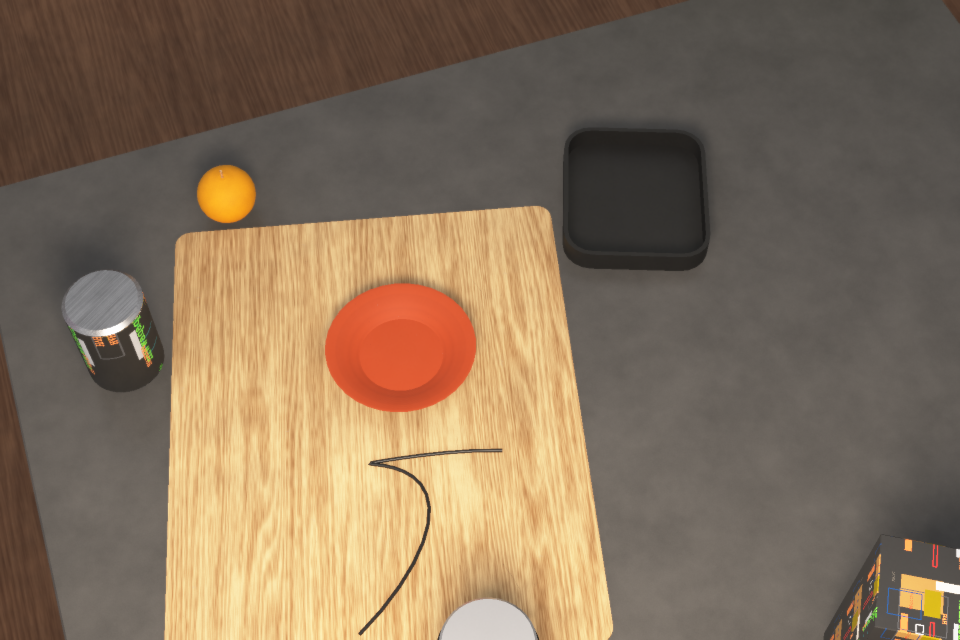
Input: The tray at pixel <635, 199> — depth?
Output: 1.48 metres.
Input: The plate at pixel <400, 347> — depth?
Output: 1.38 metres.
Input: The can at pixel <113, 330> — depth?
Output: 1.27 metres.
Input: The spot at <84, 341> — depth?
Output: 1.28 metres.
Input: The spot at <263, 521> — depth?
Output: 1.28 metres.
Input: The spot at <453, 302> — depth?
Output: 1.39 metres.
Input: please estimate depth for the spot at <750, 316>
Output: 1.41 metres.
